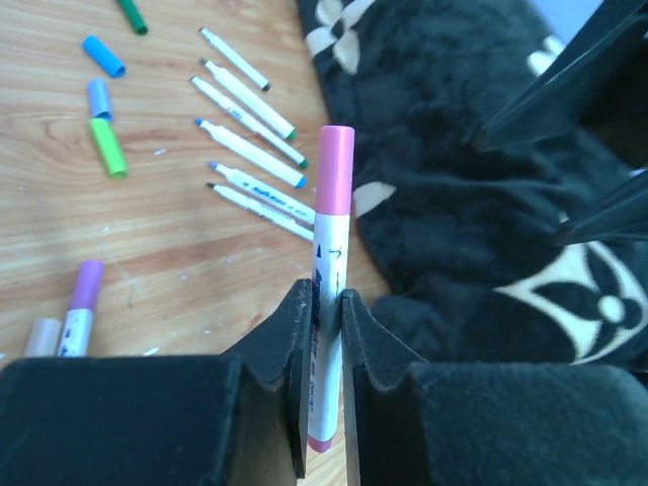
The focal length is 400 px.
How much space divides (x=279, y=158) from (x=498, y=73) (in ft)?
0.73

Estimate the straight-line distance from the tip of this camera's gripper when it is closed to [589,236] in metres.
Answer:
0.11

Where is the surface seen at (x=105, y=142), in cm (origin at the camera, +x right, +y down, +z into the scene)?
(-15.1, -7.0, 26.4)

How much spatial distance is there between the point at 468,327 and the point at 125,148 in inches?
11.09

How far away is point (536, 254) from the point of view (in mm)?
295

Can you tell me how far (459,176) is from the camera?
35.3cm

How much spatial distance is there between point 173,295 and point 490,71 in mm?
343

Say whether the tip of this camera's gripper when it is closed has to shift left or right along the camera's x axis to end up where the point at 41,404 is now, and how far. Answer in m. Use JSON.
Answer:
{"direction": "left", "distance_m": 0.023}

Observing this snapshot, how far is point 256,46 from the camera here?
0.44 m

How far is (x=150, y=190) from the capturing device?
28.0 centimetres

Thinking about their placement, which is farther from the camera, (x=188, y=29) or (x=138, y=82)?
(x=188, y=29)

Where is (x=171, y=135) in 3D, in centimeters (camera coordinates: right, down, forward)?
(-12.6, -8.9, 31.3)

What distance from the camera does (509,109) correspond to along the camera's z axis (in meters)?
0.18

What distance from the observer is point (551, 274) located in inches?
11.30

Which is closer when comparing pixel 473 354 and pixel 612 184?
pixel 473 354

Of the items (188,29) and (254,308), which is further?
(188,29)

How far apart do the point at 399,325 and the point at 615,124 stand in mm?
195

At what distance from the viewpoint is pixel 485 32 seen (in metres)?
0.39

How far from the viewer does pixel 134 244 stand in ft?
0.84

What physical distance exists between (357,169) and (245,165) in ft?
0.45

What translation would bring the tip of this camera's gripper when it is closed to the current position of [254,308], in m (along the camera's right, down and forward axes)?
(-0.055, 0.027, 0.143)

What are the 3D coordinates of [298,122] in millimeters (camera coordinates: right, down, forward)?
(-35, -135, 429)

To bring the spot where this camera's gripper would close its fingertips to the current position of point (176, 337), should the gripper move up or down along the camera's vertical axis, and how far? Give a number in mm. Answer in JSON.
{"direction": "down", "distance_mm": 39}

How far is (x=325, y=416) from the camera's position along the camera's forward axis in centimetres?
14.8

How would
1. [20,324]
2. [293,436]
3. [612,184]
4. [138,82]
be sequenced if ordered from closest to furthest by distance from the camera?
[293,436]
[20,324]
[138,82]
[612,184]

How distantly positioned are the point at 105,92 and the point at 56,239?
0.388 feet

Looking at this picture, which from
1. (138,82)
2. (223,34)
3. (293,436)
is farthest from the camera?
(223,34)
